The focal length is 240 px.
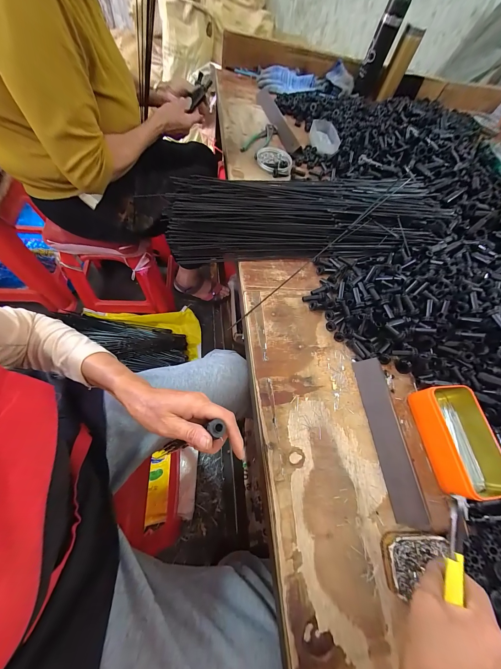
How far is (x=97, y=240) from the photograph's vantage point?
0.742 metres

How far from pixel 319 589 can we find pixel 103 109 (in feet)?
2.853

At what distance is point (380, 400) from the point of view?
36.9 cm

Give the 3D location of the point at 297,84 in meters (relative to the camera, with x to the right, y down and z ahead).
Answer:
(0.152, -0.807, 0.791)

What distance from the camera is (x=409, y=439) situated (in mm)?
370

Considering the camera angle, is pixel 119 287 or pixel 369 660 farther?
pixel 119 287

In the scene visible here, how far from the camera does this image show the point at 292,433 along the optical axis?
0.347 metres

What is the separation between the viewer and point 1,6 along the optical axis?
34.7cm

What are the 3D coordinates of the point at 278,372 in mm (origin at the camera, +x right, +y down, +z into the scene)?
(45, 60, 384)

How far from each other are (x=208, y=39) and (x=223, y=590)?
230.6cm

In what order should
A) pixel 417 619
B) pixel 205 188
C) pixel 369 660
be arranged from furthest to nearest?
pixel 205 188 → pixel 369 660 → pixel 417 619

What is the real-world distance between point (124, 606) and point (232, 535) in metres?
0.619

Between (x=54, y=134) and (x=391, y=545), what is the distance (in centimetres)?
83.4

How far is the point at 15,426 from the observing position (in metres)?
0.207

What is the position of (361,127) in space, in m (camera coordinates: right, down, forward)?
(0.316, -0.588, 0.697)

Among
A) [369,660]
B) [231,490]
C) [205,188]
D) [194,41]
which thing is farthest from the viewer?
[194,41]

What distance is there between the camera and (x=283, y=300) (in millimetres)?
447

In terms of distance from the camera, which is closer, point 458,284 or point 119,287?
point 458,284

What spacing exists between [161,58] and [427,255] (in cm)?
191.0

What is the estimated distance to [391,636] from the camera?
26.6 centimetres

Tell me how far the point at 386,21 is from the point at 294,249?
0.825 metres

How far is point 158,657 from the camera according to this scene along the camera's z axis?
0.280m

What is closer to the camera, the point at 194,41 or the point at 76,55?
the point at 76,55
